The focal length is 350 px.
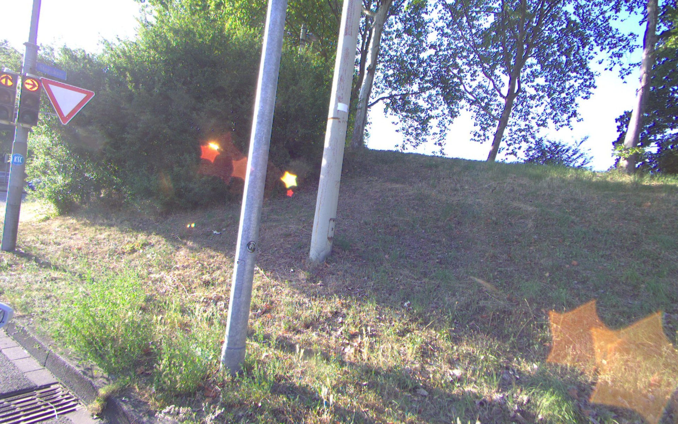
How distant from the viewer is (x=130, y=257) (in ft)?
21.0

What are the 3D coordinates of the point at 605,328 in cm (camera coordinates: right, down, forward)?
(291, 113, 382)

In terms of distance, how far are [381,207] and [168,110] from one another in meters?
5.60

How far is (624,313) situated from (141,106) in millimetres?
9722

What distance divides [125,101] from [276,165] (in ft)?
12.7

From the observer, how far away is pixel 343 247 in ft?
19.9

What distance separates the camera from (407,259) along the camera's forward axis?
5834 mm

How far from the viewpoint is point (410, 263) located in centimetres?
559

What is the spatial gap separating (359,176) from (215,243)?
224 inches

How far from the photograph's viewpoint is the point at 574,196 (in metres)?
8.51

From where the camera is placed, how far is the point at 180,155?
9250mm

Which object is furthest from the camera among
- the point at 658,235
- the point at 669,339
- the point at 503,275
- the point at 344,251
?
the point at 658,235

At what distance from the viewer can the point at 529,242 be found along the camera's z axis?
6.50m

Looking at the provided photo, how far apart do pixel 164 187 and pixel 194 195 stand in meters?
0.69

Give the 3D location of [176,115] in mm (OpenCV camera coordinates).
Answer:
(-3999, -2500, 8506)

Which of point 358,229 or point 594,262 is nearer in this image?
point 594,262

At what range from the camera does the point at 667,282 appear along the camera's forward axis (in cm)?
483

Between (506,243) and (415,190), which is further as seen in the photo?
(415,190)

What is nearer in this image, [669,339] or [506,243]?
[669,339]

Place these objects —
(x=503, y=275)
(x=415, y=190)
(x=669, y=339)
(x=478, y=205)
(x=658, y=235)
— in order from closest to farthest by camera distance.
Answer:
(x=669, y=339) < (x=503, y=275) < (x=658, y=235) < (x=478, y=205) < (x=415, y=190)

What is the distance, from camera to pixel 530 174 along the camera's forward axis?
1001 centimetres

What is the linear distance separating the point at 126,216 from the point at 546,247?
9566mm

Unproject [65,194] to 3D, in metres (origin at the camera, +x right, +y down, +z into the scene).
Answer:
(-7.61, -0.72, 9.63)
